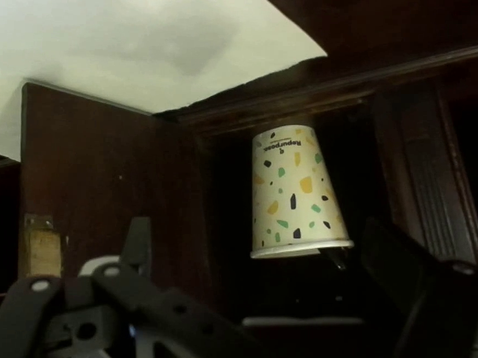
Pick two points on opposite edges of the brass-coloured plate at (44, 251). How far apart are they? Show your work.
True size ≈ 2.2 cm
Opposite edges: (21, 245), (61, 245)
Apparent size = 61 − 21 = 40 px
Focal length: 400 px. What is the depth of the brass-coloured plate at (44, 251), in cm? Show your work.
Depth = focal length × true size ÷ apparent size = 400 × 2.2 ÷ 40 = 22.0 cm
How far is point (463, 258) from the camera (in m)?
0.266
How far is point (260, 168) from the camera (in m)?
0.357
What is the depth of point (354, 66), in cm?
29.1
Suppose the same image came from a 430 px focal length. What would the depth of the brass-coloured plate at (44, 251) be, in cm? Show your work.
Depth = focal length × true size ÷ apparent size = 430 × 2.2 ÷ 40 = 23.7 cm
